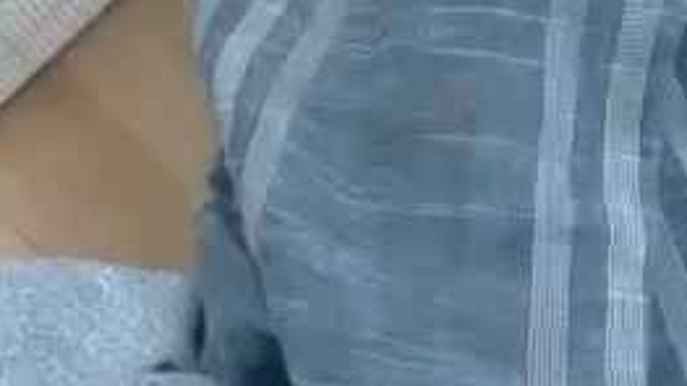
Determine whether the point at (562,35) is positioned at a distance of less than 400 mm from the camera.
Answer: Yes
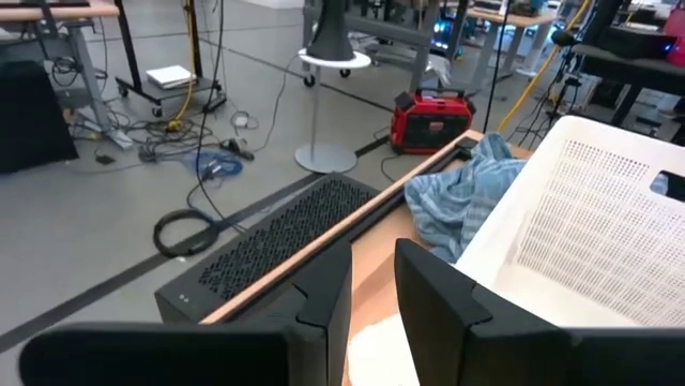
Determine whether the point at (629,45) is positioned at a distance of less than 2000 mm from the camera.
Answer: Yes
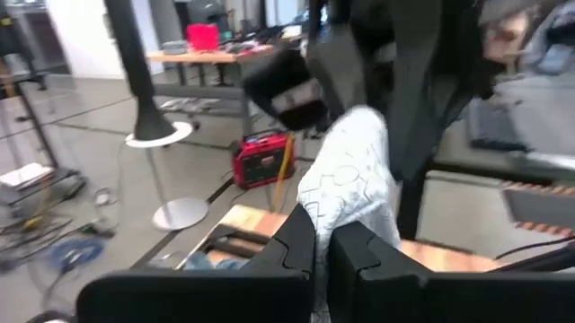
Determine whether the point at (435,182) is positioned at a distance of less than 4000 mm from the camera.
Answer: Yes
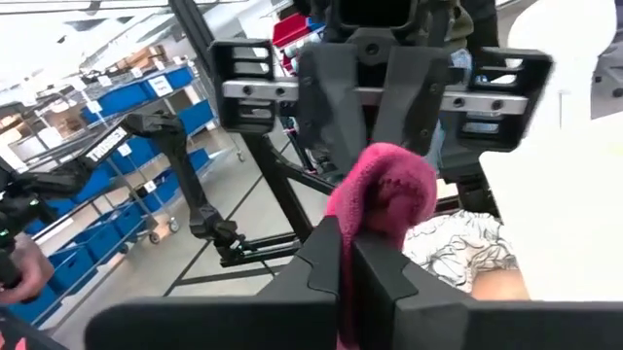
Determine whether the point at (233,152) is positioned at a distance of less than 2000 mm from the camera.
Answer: No
